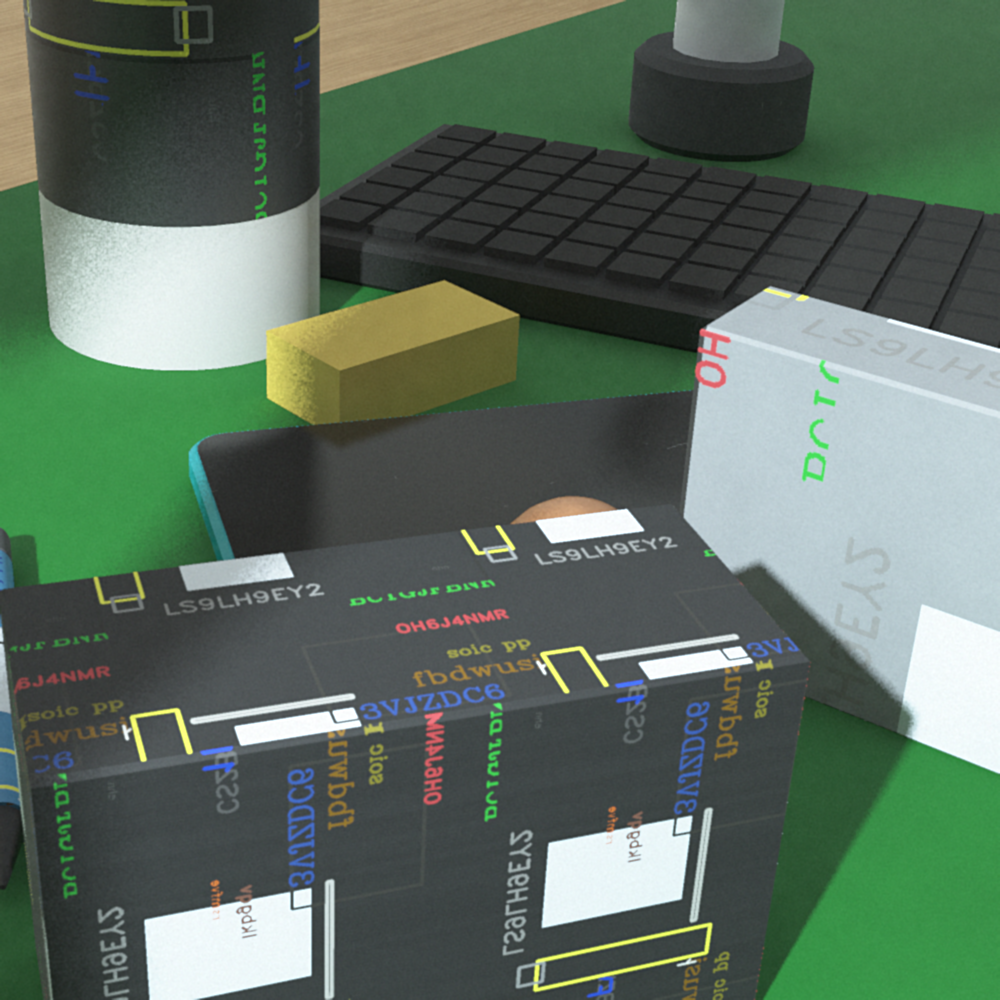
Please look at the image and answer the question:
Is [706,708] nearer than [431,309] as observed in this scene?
Yes

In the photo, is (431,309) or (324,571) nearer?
(324,571)

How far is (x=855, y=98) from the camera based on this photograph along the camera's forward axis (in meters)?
0.734

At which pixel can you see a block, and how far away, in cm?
(392,355), 42.5 cm

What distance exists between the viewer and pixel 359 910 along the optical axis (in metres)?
0.222

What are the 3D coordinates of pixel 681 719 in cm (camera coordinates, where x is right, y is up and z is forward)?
(2.4, -2.9, 22.5)

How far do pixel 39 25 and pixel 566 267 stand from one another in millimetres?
159

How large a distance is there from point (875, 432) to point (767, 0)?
1.213 feet

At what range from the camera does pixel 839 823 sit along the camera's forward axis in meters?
0.302

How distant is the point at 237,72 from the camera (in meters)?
0.423

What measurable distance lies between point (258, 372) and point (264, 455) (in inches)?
2.57

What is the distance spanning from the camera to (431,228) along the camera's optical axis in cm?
51.9

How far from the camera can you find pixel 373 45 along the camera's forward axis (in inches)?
127.52

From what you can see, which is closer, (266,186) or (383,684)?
(383,684)

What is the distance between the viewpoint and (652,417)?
425 mm

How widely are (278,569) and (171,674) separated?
1.14 inches

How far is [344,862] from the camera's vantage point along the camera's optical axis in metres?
0.218

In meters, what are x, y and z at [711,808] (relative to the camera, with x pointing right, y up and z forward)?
(0.029, -0.043, 0.235)
